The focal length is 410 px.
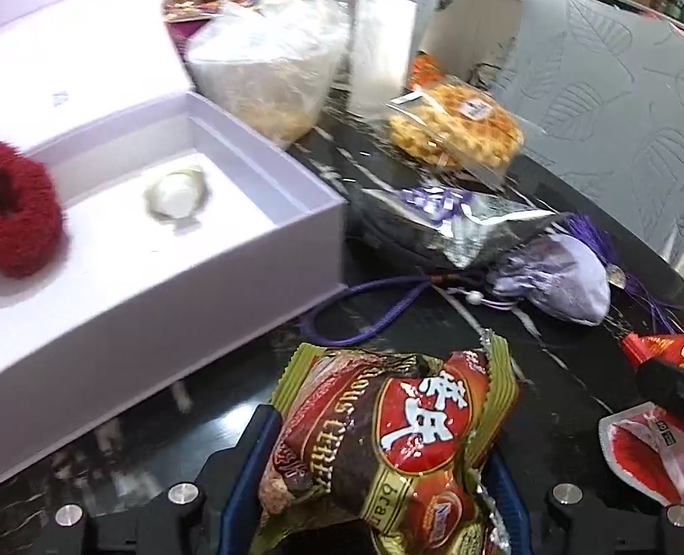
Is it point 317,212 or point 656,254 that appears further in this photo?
point 656,254

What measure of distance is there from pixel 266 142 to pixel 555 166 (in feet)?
1.59

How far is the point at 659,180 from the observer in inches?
16.57

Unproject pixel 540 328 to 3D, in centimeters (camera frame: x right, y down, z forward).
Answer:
(11.3, 2.8, 21.3)

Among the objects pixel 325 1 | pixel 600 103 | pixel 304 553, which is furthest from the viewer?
pixel 600 103

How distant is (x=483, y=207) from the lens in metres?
0.21

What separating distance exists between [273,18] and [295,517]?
391 mm

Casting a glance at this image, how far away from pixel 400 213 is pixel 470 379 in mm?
123

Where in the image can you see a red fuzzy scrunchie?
(10, 217)

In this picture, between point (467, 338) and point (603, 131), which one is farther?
point (603, 131)

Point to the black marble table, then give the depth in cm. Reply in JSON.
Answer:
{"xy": [121, 456], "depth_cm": 15.2}

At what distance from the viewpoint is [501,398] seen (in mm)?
92

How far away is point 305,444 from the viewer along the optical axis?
0.09 meters

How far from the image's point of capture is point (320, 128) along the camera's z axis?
38.6 cm

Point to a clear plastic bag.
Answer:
(267, 70)

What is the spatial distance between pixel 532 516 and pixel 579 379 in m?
0.15

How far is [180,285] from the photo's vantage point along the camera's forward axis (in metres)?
0.15

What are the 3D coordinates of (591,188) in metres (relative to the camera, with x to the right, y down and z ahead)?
(0.357, -0.136, 0.502)

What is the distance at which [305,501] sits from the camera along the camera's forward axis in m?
0.09

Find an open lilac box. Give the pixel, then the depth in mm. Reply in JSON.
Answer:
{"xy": [139, 309], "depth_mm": 147}

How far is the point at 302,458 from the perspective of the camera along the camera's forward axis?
92mm
